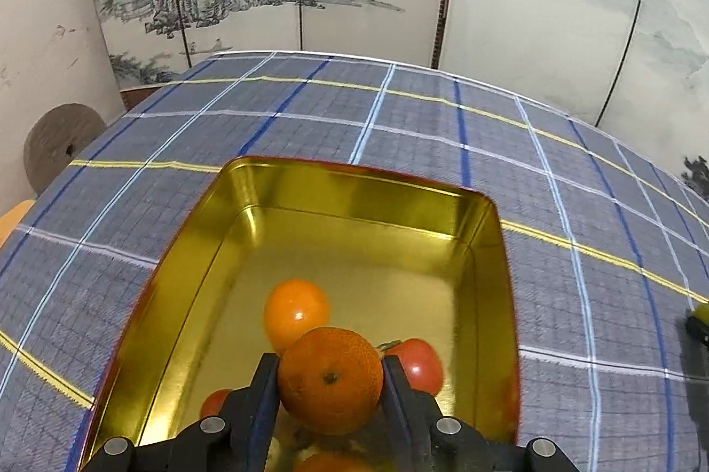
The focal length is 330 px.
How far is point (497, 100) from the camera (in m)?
0.393
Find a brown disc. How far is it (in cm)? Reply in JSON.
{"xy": [61, 141], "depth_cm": 98.0}
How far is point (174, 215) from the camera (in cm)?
24.3
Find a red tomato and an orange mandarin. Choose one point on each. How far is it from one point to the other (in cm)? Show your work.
Red tomato: at (417, 367), depth ≈ 14.5 cm
Orange mandarin: at (328, 389), depth ≈ 9.6 cm
Gap in the image plane ≈ 4.2 cm
Depth gap = 14.5 − 9.6 = 4.9 cm
Straight-line distance = √(gap in the image plane² + depth gap²) = √(4.2² + 4.9²) = 6.5 cm
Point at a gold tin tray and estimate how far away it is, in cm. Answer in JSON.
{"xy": [354, 194], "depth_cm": 21.3}
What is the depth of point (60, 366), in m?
0.165
